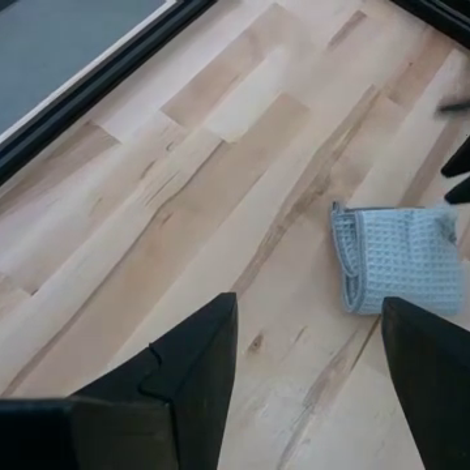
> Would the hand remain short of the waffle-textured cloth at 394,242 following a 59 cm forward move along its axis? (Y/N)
N
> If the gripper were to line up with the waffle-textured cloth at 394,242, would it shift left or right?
right
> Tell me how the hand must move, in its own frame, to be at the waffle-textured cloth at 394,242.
right 9.6 cm; down 7.3 cm; forward 25.2 cm
